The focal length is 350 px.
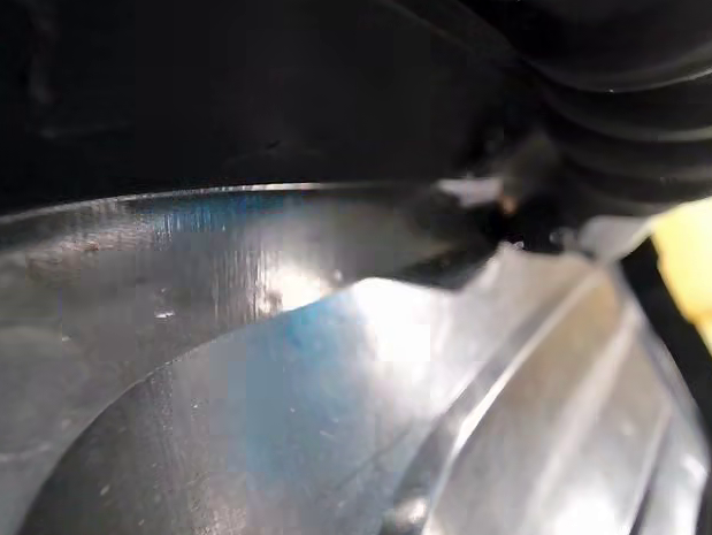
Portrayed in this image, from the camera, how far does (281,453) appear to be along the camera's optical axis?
95mm

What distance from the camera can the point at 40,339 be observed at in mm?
77

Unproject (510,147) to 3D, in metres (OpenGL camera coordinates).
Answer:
(0.067, 0.052, -0.152)

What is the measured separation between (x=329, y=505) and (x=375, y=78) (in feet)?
0.40

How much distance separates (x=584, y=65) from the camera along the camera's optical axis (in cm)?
9.7

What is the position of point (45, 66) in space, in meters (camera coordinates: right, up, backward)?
(-0.055, 0.036, -0.065)

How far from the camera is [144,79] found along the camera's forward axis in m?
0.08

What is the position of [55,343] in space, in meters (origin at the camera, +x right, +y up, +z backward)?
(-0.065, -0.017, -0.078)

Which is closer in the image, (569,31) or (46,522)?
(46,522)

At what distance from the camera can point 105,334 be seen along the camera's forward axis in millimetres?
84

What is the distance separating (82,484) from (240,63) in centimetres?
9.5

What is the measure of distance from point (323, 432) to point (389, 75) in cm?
10.7

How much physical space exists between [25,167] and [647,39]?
14.7 cm

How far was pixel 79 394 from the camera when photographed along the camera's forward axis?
0.253 ft

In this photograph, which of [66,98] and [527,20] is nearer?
[66,98]

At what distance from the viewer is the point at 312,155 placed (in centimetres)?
11.5

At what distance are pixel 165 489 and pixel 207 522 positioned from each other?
12 mm

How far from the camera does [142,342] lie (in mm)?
87

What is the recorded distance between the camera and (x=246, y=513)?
0.08 meters

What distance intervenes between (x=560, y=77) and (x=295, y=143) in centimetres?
8.1

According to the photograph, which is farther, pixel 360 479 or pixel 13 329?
pixel 360 479
